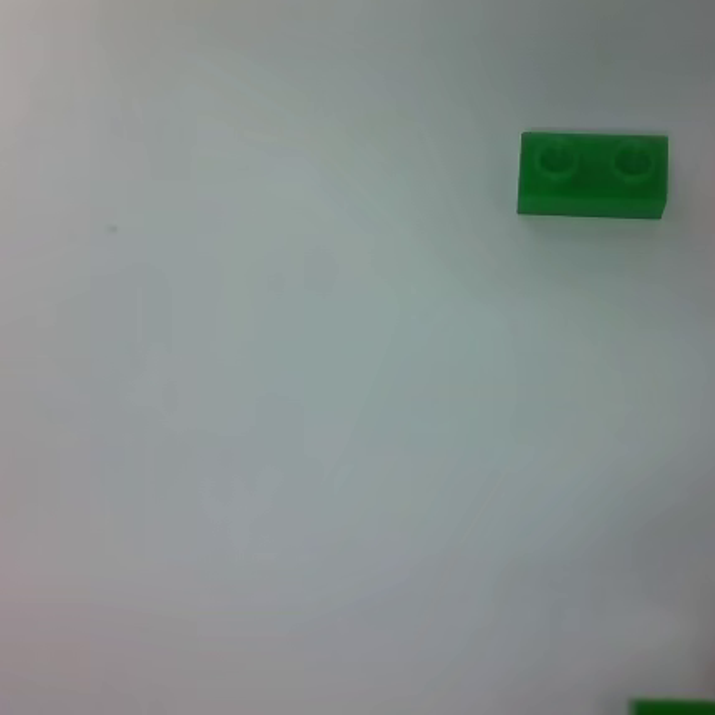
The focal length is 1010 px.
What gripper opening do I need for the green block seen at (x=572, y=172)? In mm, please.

17 millimetres

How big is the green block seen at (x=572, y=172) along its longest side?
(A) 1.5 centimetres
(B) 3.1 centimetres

B

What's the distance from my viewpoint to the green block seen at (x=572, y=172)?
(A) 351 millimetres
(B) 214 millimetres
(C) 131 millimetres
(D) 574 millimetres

B

